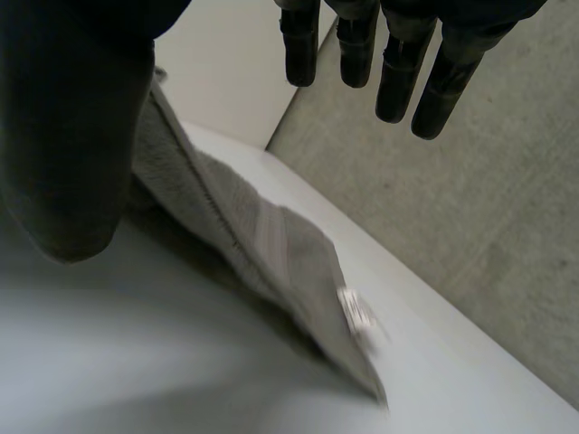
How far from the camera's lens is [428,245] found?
0.640 m

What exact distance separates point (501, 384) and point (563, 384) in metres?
0.120

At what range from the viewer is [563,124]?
1.730ft

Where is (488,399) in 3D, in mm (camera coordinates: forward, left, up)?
(409, -235, -215)

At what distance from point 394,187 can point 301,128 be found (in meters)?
0.306

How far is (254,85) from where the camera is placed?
816 mm

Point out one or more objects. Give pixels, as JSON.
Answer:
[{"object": "towel", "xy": [270, 243]}, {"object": "small white tag", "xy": [359, 315]}]

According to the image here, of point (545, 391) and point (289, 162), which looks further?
point (289, 162)

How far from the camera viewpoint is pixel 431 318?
0.512m

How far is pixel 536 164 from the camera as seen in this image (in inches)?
21.39

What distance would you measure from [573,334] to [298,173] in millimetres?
598

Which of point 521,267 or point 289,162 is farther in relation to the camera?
point 289,162

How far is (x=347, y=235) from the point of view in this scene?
649mm

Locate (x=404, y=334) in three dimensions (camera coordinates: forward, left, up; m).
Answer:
(0.449, -0.150, -0.152)

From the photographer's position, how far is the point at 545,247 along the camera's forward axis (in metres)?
0.521

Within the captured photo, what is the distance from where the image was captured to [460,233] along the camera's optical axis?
60.5 cm

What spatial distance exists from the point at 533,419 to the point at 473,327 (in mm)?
150
